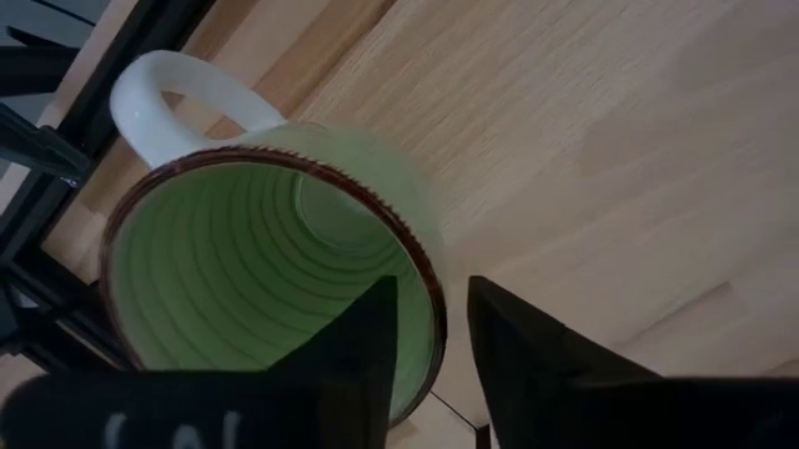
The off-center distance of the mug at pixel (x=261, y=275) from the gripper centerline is 6.1 cm left.
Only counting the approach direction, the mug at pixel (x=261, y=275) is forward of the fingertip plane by 3.4 cm.
